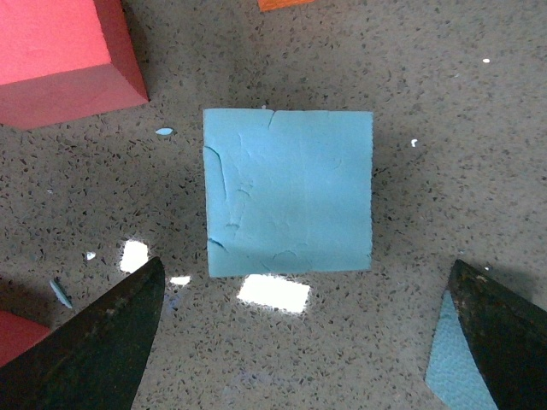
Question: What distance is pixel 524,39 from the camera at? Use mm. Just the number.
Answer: 205

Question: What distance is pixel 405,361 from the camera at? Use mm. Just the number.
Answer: 203

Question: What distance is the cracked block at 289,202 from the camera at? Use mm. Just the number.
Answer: 123

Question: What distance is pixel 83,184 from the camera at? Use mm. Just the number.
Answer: 169

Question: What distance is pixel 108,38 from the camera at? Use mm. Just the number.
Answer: 118

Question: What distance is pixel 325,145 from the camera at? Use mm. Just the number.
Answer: 124

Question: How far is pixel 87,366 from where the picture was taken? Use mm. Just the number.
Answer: 66

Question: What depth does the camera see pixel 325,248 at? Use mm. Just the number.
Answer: 126

